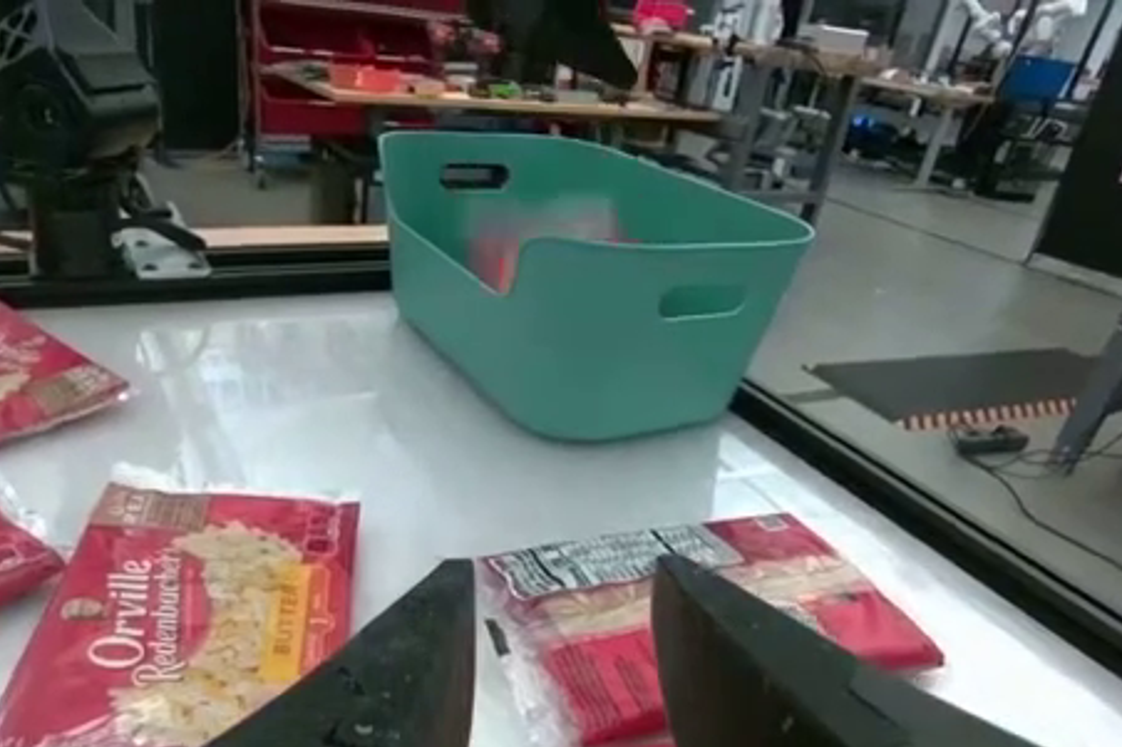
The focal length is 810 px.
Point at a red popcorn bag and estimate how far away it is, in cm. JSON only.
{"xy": [564, 591], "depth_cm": 31.6}
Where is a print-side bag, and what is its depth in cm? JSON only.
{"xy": [199, 606], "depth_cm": 28.4}
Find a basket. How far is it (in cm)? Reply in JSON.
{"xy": [609, 348], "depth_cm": 41.5}
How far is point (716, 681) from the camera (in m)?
0.083
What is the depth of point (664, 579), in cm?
10.1
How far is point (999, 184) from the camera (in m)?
5.515
